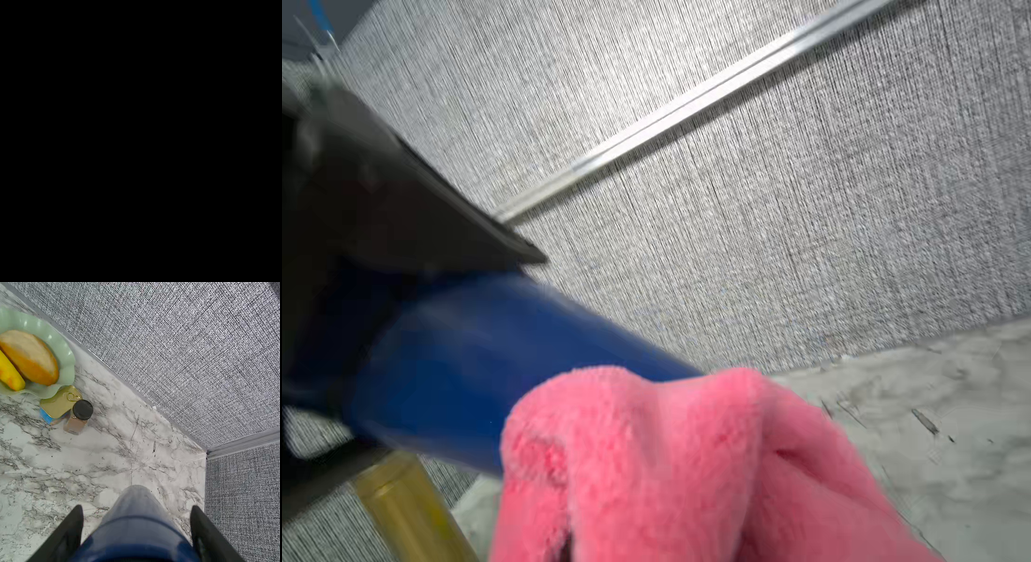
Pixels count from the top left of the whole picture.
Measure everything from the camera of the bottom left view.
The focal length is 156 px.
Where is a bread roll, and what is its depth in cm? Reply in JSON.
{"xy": [27, 357], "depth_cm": 35.5}
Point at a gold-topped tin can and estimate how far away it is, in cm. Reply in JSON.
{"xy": [59, 403], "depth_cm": 37.6}
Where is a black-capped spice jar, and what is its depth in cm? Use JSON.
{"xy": [79, 418], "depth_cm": 34.0}
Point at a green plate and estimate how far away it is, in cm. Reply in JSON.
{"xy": [59, 345], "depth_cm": 42.9}
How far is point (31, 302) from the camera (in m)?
0.501
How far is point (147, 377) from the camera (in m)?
0.597
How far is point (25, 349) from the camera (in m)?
0.353
